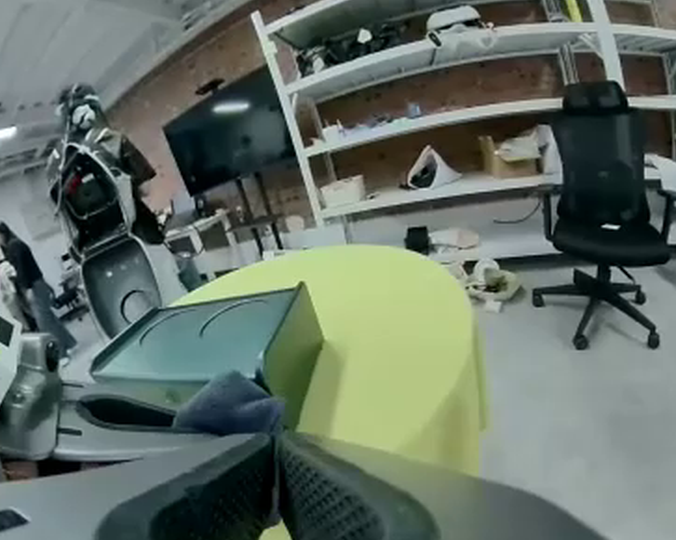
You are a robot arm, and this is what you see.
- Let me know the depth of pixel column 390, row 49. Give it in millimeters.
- That's 1525 mm.
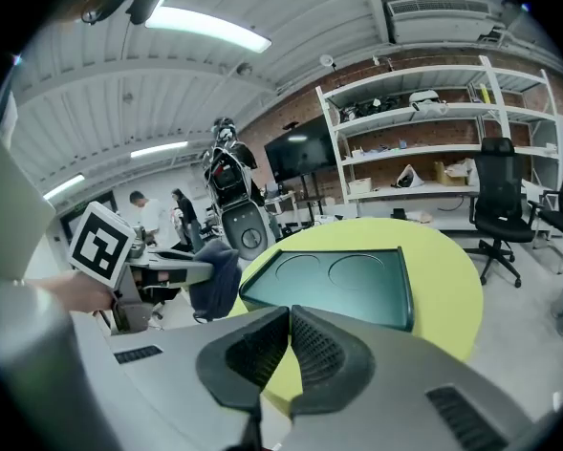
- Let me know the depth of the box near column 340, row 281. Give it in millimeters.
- That's 188 mm.
